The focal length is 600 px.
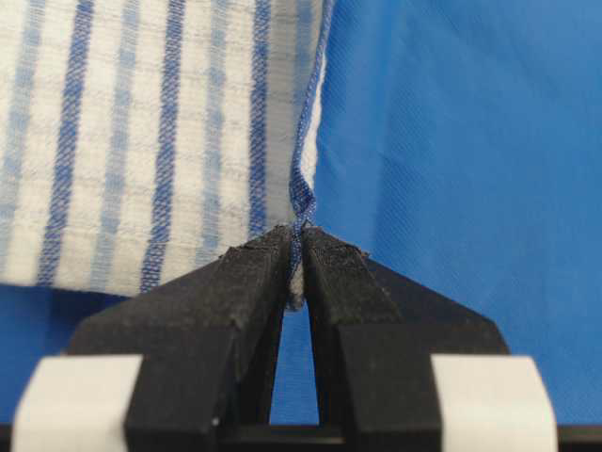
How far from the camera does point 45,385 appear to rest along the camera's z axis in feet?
0.200

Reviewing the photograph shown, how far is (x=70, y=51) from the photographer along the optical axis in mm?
186

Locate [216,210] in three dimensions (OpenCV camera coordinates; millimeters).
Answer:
(-23, -4, 179)

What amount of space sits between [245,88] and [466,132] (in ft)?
0.270

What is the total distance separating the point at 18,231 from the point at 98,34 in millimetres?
66

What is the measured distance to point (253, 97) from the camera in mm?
190

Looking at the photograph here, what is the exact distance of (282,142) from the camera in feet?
0.610

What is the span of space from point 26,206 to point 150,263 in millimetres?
56

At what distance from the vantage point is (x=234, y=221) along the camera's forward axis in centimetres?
18.0

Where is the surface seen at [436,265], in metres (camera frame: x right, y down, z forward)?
(0.035, 0.009, 0.144)

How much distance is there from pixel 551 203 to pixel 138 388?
7.88 inches

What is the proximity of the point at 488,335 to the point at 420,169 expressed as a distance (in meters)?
0.150

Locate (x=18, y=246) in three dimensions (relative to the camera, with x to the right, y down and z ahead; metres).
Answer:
(-0.078, 0.006, 0.170)

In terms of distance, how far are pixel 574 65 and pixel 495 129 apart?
49 mm

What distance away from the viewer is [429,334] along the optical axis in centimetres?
6.4

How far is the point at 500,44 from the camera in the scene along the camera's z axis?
0.739ft

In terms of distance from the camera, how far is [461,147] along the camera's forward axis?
215 millimetres

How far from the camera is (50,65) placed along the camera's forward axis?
184mm
